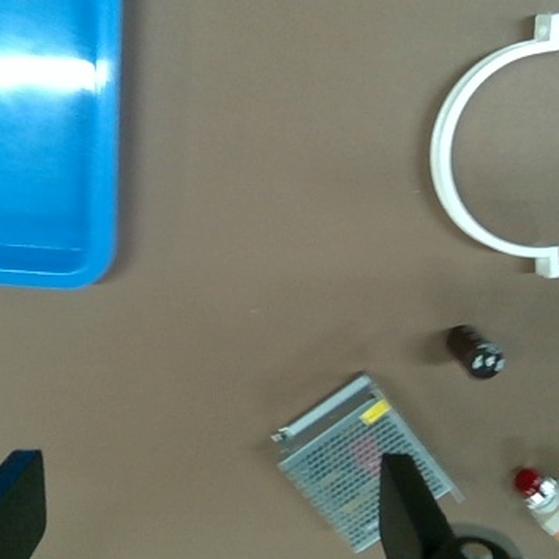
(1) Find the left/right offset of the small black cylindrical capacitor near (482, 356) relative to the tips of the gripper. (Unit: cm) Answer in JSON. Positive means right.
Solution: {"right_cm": 18.7}
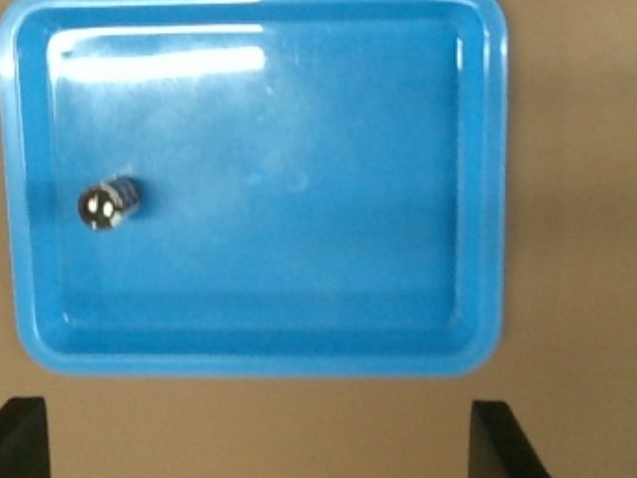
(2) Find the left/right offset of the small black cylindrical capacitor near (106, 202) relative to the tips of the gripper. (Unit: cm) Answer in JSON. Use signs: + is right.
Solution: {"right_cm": -11.7}
